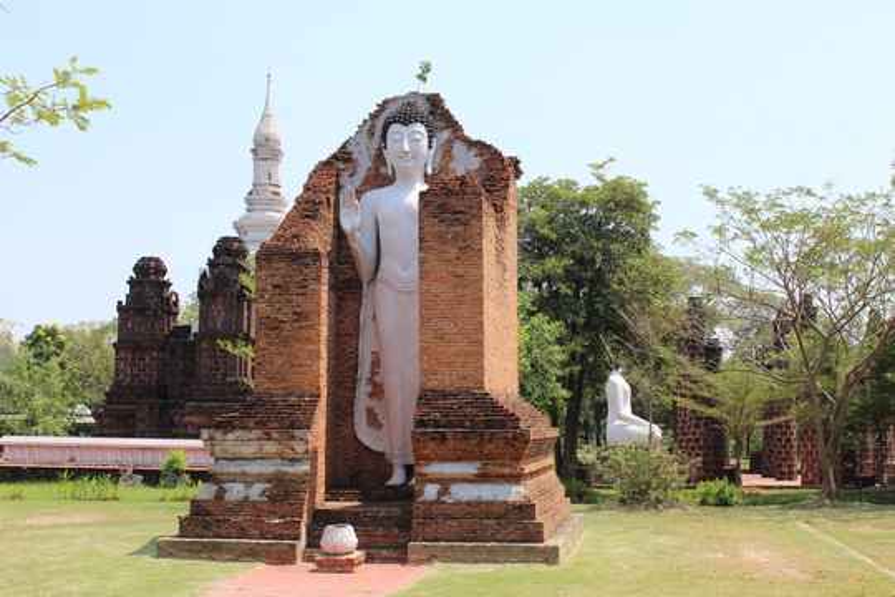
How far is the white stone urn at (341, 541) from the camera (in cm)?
942.2
